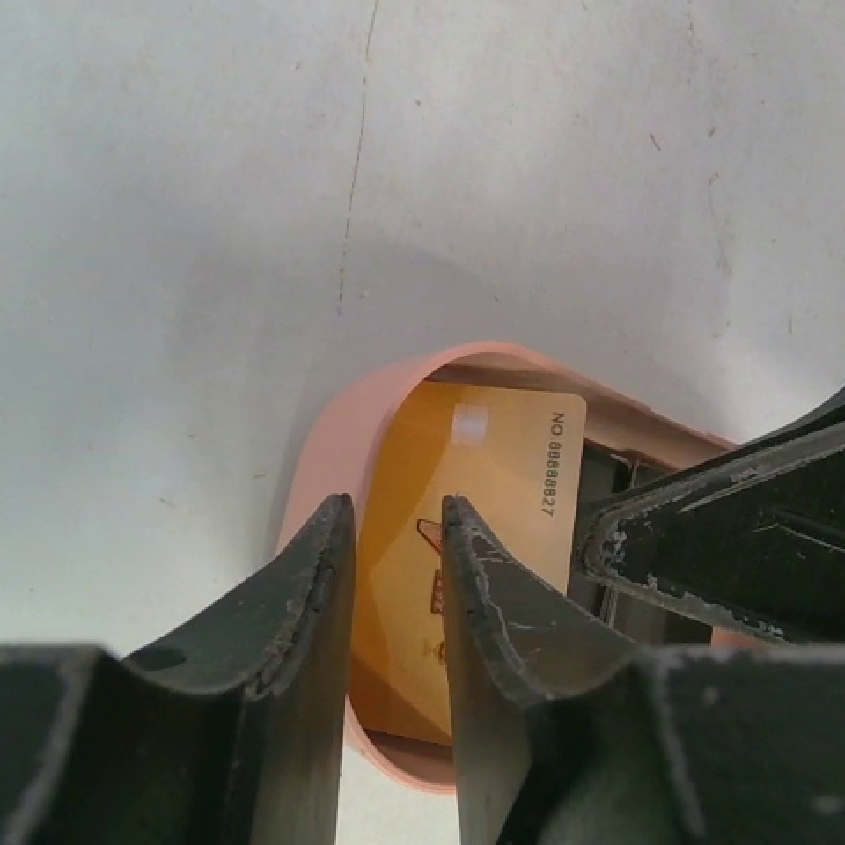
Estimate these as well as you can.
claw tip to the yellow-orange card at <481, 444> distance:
1.7 inches
